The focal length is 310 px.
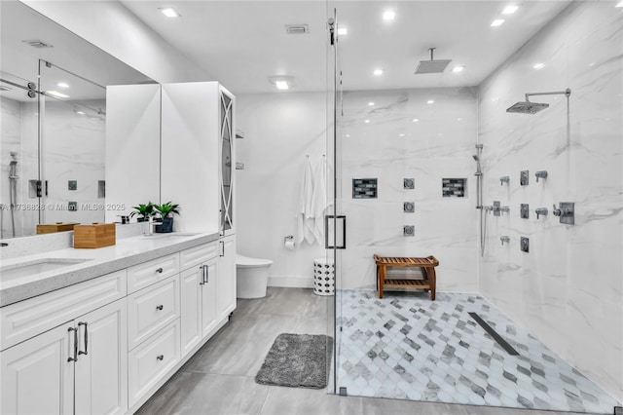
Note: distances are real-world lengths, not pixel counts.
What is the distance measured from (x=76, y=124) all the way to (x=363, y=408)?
2438 millimetres

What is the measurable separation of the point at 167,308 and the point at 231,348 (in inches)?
30.7

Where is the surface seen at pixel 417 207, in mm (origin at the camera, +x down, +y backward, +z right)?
(4, -2572, 870)

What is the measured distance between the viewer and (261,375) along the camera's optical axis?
2043 millimetres

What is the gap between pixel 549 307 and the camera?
2148mm

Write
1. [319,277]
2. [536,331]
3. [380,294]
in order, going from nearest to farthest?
[536,331]
[380,294]
[319,277]

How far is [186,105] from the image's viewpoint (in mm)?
2682

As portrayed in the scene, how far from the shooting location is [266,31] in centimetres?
267

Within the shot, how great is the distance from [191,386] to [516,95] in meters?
2.95

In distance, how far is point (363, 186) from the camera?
2.70 meters

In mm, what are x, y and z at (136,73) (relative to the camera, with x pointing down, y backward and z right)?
(-1056, -2465, -1379)

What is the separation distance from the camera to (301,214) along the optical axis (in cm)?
407

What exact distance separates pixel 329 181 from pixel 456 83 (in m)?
1.71

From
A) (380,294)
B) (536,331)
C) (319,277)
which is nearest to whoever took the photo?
(536,331)

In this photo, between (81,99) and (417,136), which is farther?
(417,136)

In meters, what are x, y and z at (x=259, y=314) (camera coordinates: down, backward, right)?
(1.09, -3.19, -0.53)

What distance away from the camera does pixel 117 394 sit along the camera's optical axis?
1.47m

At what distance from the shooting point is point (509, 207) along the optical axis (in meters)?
2.31

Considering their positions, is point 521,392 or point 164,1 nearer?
point 521,392

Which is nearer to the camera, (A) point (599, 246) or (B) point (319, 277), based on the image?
(A) point (599, 246)

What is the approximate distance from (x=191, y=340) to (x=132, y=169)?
4.52 feet

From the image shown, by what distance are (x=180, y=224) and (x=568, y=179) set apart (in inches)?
113

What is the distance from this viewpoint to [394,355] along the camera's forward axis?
87.0 inches
